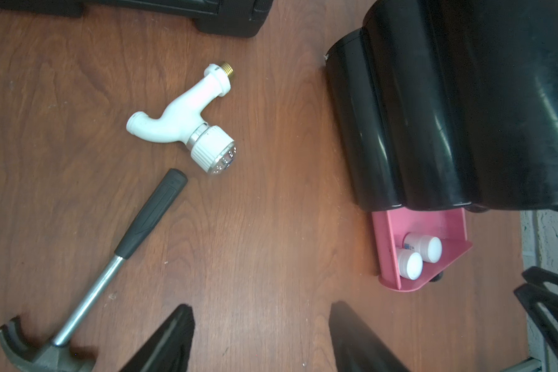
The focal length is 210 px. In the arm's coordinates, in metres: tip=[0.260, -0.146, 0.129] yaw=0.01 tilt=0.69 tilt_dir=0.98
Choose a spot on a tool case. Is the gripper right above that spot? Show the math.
Tool case: pixel (228, 16)
Where the gripper would land: (212, 255)
Gap right in the picture: about 0.006 m
Gap up in the picture: about 0.210 m
Picture right, in the arm's axes = (cos(yaw), sin(yaw)) = (cos(0.01), sin(0.01)) = (1.000, 0.010)
Picture up, in the arm's axes = (-sin(yaw), cos(yaw)) = (-0.010, 1.000)
Move = gap right * picture right + gap up * picture up = 0.006 * (1.000, 0.010) + 0.210 * (-0.010, 1.000) = (0.004, 0.210) m
Goal = tip + move = (0.260, -0.146) + (0.004, 0.210) = (0.264, 0.064) m
Distance to move = sqrt(0.004^2 + 0.210^2) = 0.210 m
Lined up (within 0.02 m)? 0.210 >= 0.02, so no
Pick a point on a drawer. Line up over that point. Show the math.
Drawer: pixel (390, 244)
Where the gripper would land: (212, 255)
Gap right in the picture: about 0.210 m
Gap up in the picture: about 0.000 m
Picture right, in the arm's axes = (cos(yaw), sin(yaw)) = (cos(0.01), sin(0.01)) = (1.000, 0.010)
Picture up, in the arm's axes = (-sin(yaw), cos(yaw)) = (-0.010, 1.000)
Move = gap right * picture right + gap up * picture up = 0.210 * (1.000, 0.010) + 0.000 * (-0.010, 1.000) = (0.210, 0.002) m
Goal = tip + move = (0.260, -0.146) + (0.210, 0.002) = (0.470, -0.144) m
Distance to move = sqrt(0.210^2 + 0.002^2) = 0.210 m
Lined up to begin with (within 0.02 m)? 0.210 >= 0.02, so no
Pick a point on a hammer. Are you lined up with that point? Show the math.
Hammer: pixel (150, 215)
Where the gripper would land: (212, 255)
Gap right in the picture: about -0.054 m
Gap up in the picture: about 0.038 m
Picture right, in the arm's axes = (cos(yaw), sin(yaw)) = (cos(0.01), sin(0.01)) = (1.000, 0.010)
Picture up, in the arm's axes = (-sin(yaw), cos(yaw)) = (-0.010, 1.000)
Move = gap right * picture right + gap up * picture up = -0.054 * (1.000, 0.010) + 0.038 * (-0.010, 1.000) = (-0.054, 0.037) m
Goal = tip + move = (0.260, -0.146) + (-0.054, 0.037) = (0.206, -0.109) m
Distance to move = sqrt((-0.054)^2 + 0.037^2) = 0.065 m
Lined up (within 0.02 m)? 0.065 >= 0.02, so no
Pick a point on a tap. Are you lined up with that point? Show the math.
Tap: pixel (183, 122)
Where the gripper would land: (212, 255)
Gap right in the picture: about -0.031 m
Gap up in the picture: about 0.112 m
Picture right, in the arm's axes = (cos(yaw), sin(yaw)) = (cos(0.01), sin(0.01)) = (1.000, 0.010)
Picture up, in the arm's axes = (-sin(yaw), cos(yaw)) = (-0.010, 1.000)
Move = gap right * picture right + gap up * picture up = -0.031 * (1.000, 0.010) + 0.112 * (-0.010, 1.000) = (-0.032, 0.112) m
Goal = tip + move = (0.260, -0.146) + (-0.032, 0.112) = (0.228, -0.034) m
Distance to move = sqrt((-0.032)^2 + 0.112^2) = 0.116 m
Lined up (within 0.02 m)? 0.116 >= 0.02, so no
